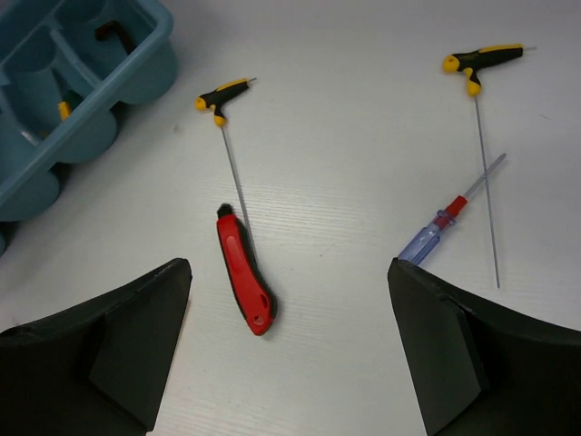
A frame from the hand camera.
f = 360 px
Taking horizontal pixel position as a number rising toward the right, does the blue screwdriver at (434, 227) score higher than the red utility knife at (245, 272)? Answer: yes
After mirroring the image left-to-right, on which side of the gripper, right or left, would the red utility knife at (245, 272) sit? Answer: right
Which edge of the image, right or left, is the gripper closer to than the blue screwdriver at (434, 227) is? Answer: left
